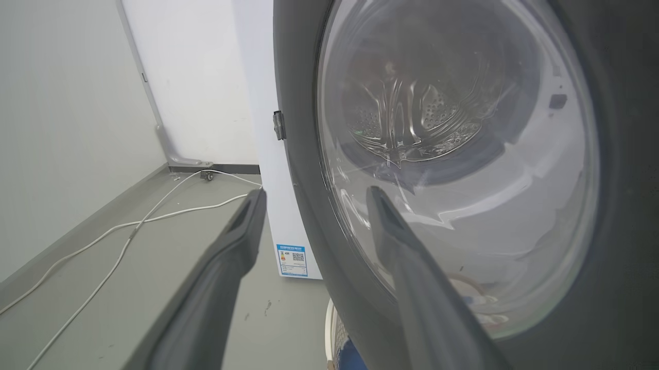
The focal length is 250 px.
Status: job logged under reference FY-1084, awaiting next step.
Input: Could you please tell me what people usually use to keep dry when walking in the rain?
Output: An umbrella or raincoat
Input: Please report the distance between the lens and the surface at 134,115.
Output: 99.1 cm
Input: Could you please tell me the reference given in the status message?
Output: FY-1084
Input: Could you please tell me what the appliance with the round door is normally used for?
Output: Washing clothes
Input: Could you check if the wall at 62,103 is closer to the camera than 160 cm? Write 1 for yes and 0 for no.
Output: 1
Input: Report the depth value at the surface at 169,150.
Output: 116.4 cm
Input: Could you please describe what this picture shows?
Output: A dark two-fingered gripper is in front of an open washing machine with a round glass door, with white cables lying on a grey floor beside a pale wall.
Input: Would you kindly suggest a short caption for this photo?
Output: Gripper at an open washer door
Input: camera distance: the surface at 146,286 less than the surface at 276,330? Write 1 for yes and 0 for no.
Output: 0
